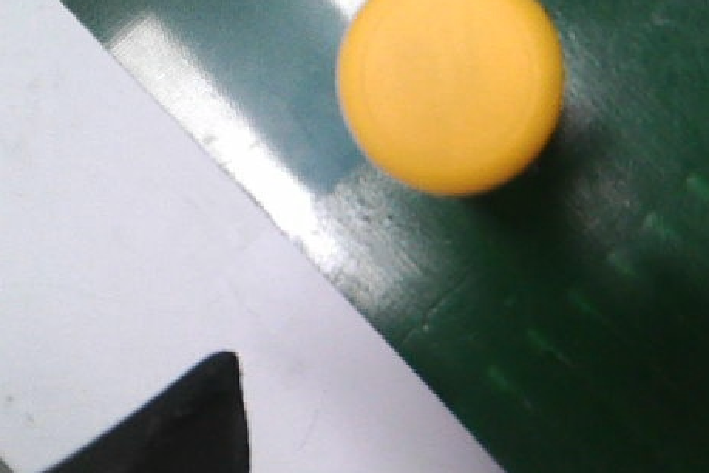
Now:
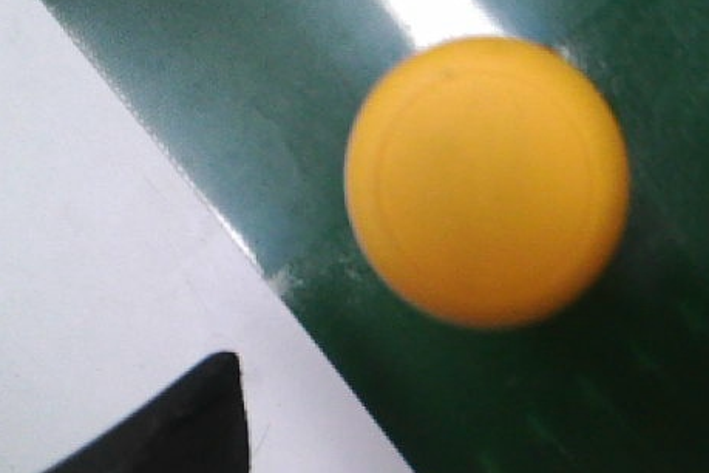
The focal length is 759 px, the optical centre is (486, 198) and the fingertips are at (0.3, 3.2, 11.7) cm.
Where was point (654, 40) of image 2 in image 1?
out of view
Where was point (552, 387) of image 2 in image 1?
[547, 304]
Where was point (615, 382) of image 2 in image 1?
[602, 294]
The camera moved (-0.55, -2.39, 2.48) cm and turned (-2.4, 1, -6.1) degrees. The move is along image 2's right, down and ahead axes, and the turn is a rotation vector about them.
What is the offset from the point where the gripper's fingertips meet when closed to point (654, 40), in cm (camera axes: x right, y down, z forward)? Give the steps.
In image 1: out of view, so can't triangulate
Depth by eye ~ 17.1 cm
Right of the camera = (x - centre x) * depth / focal length = (654 - 486) * 17.1 / 759 = 3.8 cm
Down from the camera = (y - centre y) * depth / focal length = (40 - 198) * 17.1 / 759 = -3.6 cm
Offset = (right, down, depth) - fingertips = (3.8, -3.6, 17.1) - (0.3, 3.2, 11.7) = (3.5, -6.8, 5.4) cm
Would closing now pinch that exact spot? no
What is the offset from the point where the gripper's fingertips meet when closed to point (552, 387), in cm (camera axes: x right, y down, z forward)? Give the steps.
In image 1: (547, 304)
Lens distortion: small
Corrected for the turn = (547, 304) rotated by (2.4, -1, 6.1) degrees = (524, 277)
Disparity in y = 277 - 387 = -110 px
Pixels from centre = 277 - 198 = 79 px
Depth = (focal length * move down - pixels from centre * move ahead) / disparity = (759 * (-2.39) - 79 * 2.48) / (-110) = (-1814.01 - 195.92) / (-110) = -2009.93 / (-110) = 18.3 cm
Right of the camera = (x - centre x) * depth / focal length = (552 - 486) * 18.3 / 759 = 1.6 cm
Down from the camera = (y - centre y) * depth / focal length = (387 - 198) * 18.3 / 759 = 4.6 cm
Offset = (right, down, depth) - fingertips = (1.6, 4.6, 18.3) - (0.3, 3.2, 11.7) = (1.3, 1.4, 6.6) cm
Would closing now pinch that exact spot? no
